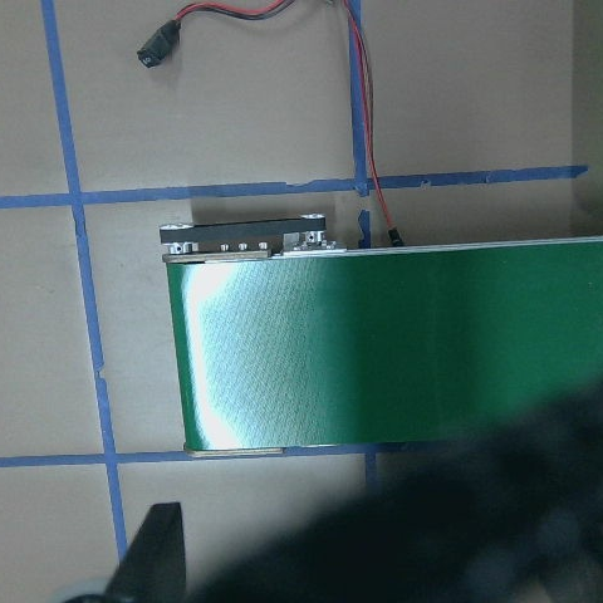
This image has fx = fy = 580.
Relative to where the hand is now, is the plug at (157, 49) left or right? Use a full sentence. To bring the tool in line with the plug at (157, 49), nudge it left.
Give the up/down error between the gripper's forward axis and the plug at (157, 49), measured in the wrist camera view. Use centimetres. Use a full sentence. To bring the jaws onto the plug at (157, 49) vertically in the wrist view, the gripper should travel 21.8 centimeters up.
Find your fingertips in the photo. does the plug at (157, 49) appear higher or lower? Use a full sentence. The plug at (157, 49) is higher in the photo.
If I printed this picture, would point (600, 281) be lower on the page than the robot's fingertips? No.
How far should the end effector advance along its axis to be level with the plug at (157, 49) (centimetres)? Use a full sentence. Counting only the direction the gripper points, the plug at (157, 49) is ahead of the jaw tips by 31.0 centimeters.
